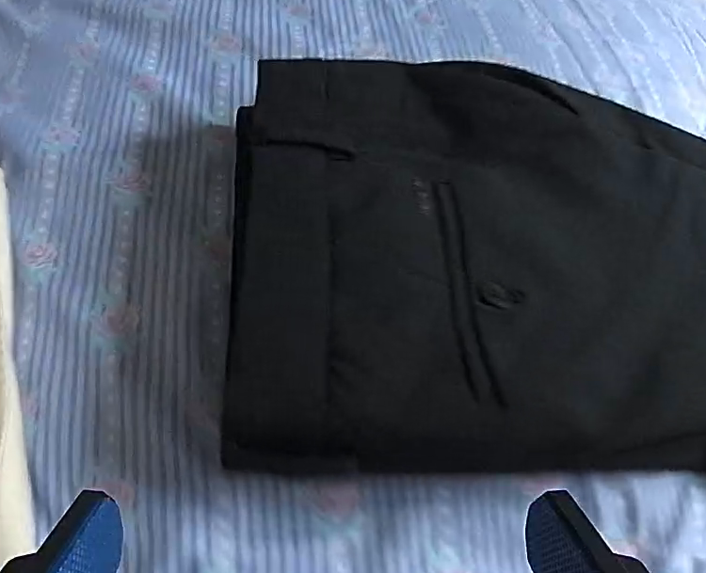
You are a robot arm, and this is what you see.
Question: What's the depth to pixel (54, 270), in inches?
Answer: about 11.0 in

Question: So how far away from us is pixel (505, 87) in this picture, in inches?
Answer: about 14.0 in

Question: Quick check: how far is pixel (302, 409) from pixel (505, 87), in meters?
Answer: about 0.252 m

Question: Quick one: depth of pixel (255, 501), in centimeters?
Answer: about 24.3 cm

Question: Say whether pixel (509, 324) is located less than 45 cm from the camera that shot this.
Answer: yes

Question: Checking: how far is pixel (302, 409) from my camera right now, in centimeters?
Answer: about 22.5 cm

